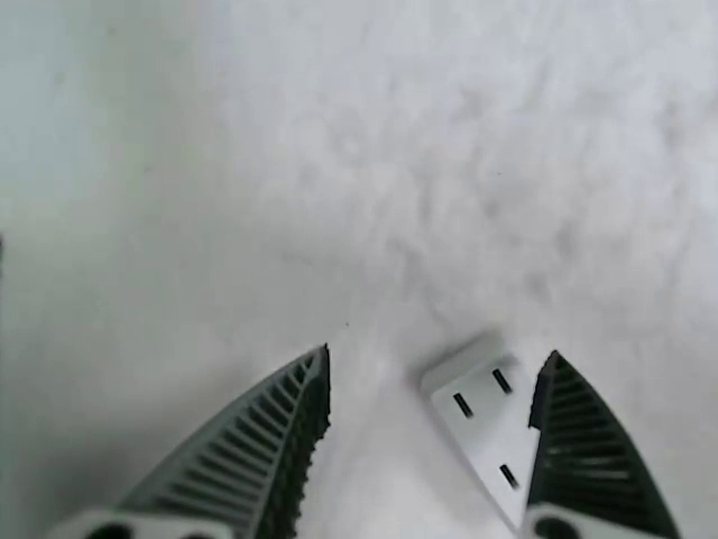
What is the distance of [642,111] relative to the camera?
153 mm

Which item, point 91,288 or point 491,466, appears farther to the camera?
point 91,288

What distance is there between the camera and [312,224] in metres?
0.164

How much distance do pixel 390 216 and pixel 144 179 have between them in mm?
85

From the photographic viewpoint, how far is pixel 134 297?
0.558 feet

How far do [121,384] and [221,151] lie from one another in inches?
3.32

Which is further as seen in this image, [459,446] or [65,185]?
[65,185]

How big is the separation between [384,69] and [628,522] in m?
0.138

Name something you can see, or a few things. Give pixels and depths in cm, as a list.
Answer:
- outlet socket [488, 421]: 15.2 cm

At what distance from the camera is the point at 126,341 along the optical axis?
0.170m

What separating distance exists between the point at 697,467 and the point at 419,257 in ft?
0.330

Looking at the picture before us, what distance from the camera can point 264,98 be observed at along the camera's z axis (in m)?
0.168

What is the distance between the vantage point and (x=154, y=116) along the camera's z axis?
0.172m

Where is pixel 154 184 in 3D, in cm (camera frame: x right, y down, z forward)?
(-7.0, -2.9, 17.1)

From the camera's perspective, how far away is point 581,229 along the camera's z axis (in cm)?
15.4

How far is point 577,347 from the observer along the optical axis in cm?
15.2

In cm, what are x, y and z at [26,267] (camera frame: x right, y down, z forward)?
(-11.5, -0.1, 17.5)
